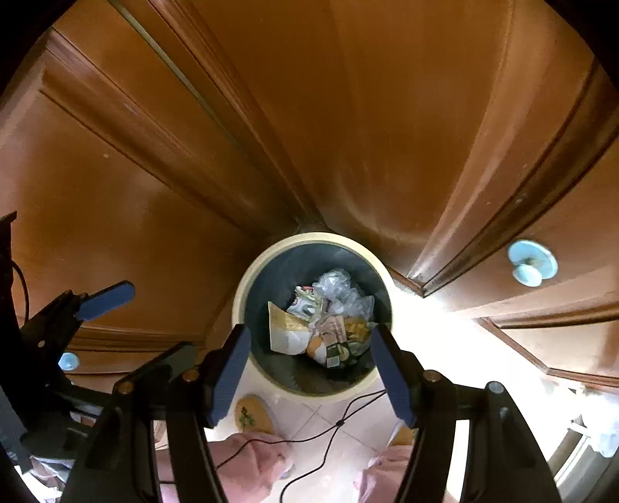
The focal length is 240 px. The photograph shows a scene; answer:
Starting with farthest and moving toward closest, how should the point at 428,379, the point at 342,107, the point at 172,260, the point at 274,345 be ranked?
the point at 274,345 → the point at 172,260 → the point at 342,107 → the point at 428,379

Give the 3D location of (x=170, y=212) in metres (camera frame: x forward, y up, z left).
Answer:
(0.247, 0.065, 0.170)

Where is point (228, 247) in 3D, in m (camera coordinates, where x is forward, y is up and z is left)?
(0.375, 0.031, 0.134)

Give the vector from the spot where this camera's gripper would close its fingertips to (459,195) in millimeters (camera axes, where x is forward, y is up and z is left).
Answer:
(5, 84, -101)

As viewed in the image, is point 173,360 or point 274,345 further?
point 274,345

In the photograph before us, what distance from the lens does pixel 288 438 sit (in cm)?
48.7

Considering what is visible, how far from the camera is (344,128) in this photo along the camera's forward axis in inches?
6.03

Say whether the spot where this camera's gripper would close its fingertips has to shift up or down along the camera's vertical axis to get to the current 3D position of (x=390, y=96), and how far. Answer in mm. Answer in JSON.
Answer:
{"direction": "up", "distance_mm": 127}

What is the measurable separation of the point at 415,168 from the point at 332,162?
0.315 feet

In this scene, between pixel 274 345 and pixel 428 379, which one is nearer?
pixel 428 379

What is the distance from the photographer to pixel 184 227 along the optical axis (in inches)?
10.97

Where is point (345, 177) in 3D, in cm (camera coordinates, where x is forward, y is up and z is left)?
(23.2, 9.2, -3.7)

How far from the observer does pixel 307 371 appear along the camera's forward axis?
39.2 centimetres

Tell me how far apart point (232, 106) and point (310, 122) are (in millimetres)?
90

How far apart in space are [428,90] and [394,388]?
133 mm

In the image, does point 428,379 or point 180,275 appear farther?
point 180,275

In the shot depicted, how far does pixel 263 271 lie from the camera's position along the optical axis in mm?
319

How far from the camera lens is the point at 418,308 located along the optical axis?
48.0cm

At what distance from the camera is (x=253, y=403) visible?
0.53m

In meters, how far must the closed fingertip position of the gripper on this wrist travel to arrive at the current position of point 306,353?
0.34

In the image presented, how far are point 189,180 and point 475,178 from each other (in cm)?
28.4

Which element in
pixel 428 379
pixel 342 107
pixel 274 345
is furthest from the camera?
pixel 274 345

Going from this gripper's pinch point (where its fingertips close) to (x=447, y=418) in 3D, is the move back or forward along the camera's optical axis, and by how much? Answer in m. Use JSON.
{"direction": "back", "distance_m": 0.079}

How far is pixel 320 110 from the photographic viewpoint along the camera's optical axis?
147mm

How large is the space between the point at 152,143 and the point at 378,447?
0.69 metres

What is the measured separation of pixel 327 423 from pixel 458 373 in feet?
1.08

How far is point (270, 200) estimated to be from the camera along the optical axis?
39.3 centimetres
